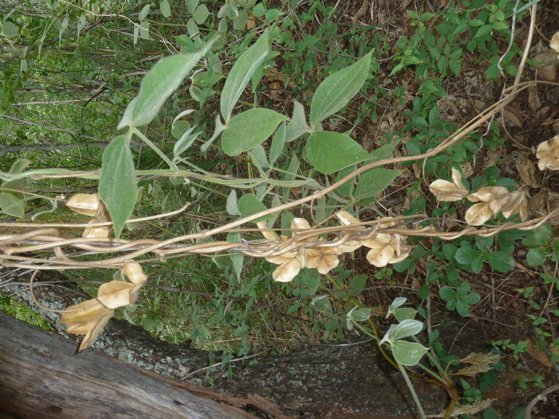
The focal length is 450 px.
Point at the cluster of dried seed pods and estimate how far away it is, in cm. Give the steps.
Position in the image: (482, 196)
Endpoints: (429, 186), (526, 211)
Size in pixels = sqrt((526 - 429)^2 + (211 - 186)^2) = 100 px
Real size ≈ 8.7 cm
Distance from the camera = focal length * real size / size in pixels = 450 * 8.7 / 100 = 39.1 cm
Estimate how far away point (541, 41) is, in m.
0.568
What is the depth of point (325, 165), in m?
0.316
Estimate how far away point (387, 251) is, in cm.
39.3
